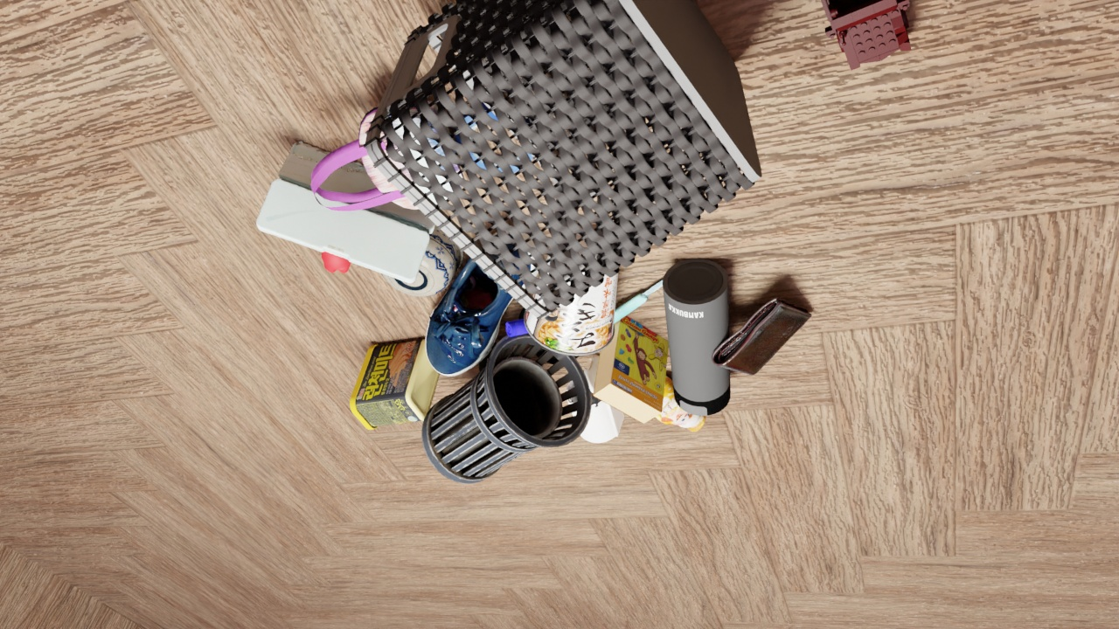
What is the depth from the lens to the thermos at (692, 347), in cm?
109.3
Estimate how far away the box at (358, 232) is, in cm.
97.4
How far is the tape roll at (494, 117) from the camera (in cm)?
93.3
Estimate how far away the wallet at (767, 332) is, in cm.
105.1
